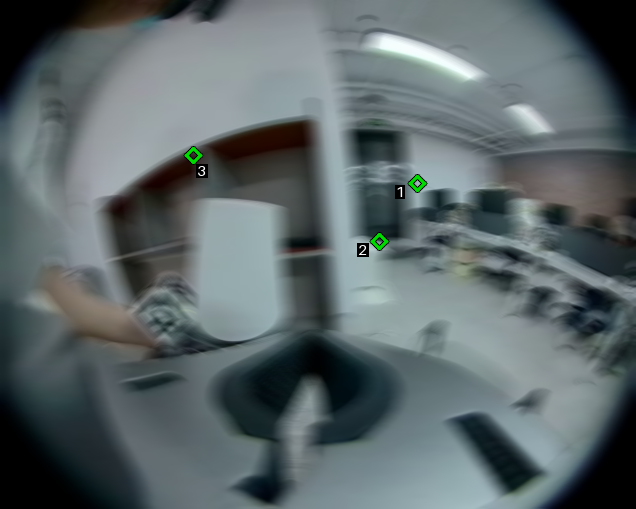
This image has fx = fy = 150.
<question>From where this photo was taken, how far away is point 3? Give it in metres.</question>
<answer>The range from the camera to point 3 is 0.27 metres.</answer>
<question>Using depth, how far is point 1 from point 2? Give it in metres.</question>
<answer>The straight-line distance between point 1 and point 2 is 1.67 metres.</answer>
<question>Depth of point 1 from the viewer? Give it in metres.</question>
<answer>The depth of point 1 is 2.95 metres.</answer>
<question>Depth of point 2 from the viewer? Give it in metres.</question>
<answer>From the viewpoint of this photo, point 2 is 3.34 metres away.</answer>
